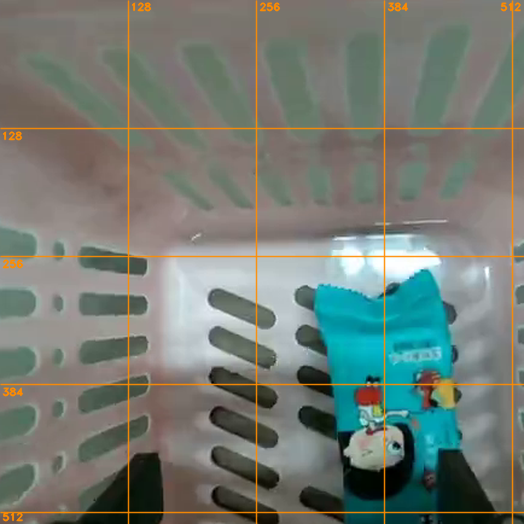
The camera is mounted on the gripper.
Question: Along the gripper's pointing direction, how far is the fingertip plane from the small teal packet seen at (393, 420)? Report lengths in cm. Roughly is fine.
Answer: 2

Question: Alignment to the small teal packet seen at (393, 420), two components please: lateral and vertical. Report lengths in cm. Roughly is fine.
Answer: right by 3, up by 0

